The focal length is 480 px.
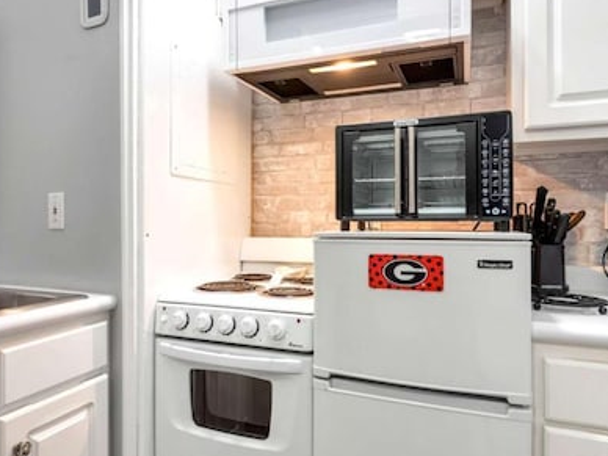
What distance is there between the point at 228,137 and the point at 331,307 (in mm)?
1044

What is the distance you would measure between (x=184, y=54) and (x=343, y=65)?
608 mm

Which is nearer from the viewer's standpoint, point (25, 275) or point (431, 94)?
point (25, 275)

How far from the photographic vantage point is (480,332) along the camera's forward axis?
129 centimetres

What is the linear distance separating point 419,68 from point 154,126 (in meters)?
0.99

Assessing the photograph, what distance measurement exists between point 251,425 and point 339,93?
1358 millimetres

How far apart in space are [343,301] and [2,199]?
1348 millimetres

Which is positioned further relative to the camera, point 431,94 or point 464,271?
point 431,94

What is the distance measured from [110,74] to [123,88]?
8 centimetres

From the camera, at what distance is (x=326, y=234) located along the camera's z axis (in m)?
1.44

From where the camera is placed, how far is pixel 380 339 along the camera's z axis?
138 cm

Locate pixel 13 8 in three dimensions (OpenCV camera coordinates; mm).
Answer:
(-1093, -824, 1741)

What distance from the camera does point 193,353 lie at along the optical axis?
1.59 meters

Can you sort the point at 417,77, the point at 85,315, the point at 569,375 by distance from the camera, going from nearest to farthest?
the point at 569,375, the point at 85,315, the point at 417,77

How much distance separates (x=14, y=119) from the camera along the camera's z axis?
1749 mm

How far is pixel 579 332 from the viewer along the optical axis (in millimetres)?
1238

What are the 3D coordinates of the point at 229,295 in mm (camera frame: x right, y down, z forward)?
(-266, 237, 1707)

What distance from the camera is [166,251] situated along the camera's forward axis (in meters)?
1.72

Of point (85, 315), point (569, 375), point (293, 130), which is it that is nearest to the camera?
point (569, 375)

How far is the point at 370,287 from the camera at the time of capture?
4.53ft

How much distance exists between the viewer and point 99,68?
1.58 m

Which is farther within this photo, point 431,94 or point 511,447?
point 431,94

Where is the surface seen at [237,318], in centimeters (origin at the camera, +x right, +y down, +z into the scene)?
(-22, 29, 154)
